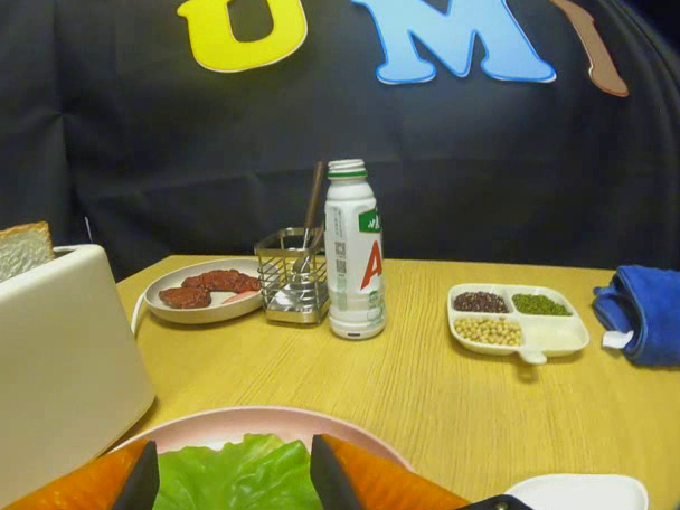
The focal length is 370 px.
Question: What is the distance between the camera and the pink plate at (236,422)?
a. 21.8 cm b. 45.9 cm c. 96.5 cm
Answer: a. 21.8 cm

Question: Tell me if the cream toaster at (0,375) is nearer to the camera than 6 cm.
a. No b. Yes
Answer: a. No

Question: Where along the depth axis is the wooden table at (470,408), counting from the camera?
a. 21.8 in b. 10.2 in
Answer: b. 10.2 in

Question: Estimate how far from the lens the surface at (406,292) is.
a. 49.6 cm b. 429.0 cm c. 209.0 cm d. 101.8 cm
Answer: a. 49.6 cm

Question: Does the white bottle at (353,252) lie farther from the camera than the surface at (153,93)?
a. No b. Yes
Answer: a. No

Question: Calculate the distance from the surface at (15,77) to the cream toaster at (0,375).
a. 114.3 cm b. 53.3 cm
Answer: a. 114.3 cm

